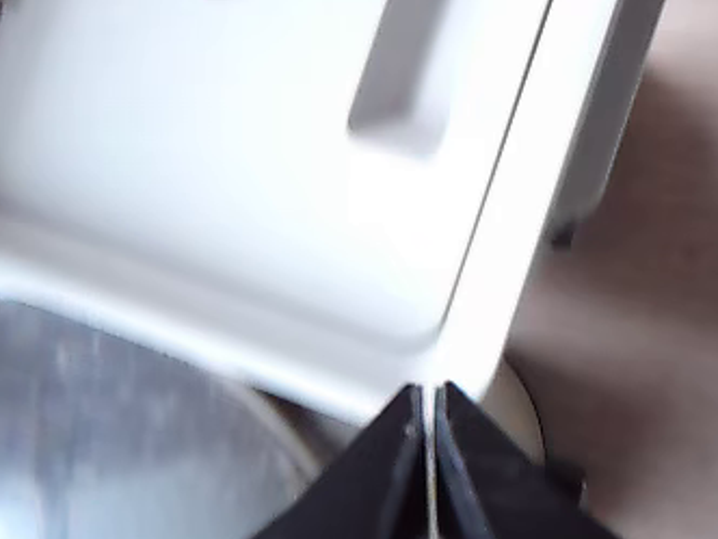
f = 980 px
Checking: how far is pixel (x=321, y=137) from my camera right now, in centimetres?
29.1 centimetres.
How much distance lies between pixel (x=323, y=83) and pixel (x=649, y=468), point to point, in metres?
0.687 metres.
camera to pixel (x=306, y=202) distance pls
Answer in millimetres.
290 millimetres.
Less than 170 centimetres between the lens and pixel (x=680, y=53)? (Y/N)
Y.
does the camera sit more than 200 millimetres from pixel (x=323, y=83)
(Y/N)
Y.
